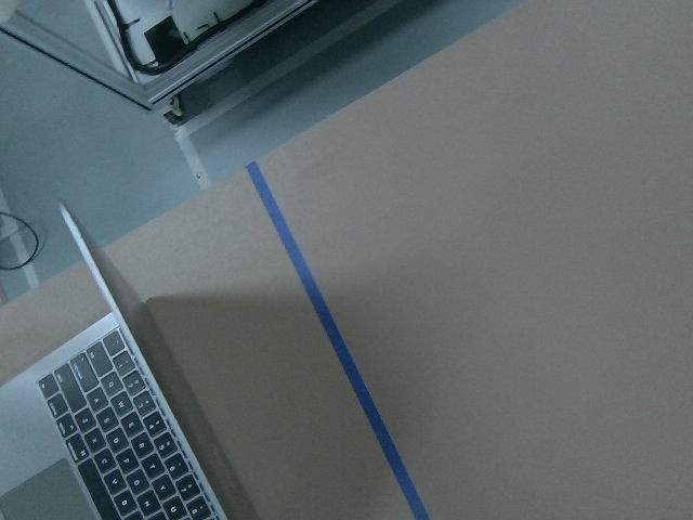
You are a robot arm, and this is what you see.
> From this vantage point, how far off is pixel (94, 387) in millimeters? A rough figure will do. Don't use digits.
four hundred twenty-seven millimetres
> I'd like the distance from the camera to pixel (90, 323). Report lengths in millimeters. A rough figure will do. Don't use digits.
four hundred forty-two millimetres
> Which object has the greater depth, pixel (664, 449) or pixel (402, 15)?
pixel (402, 15)
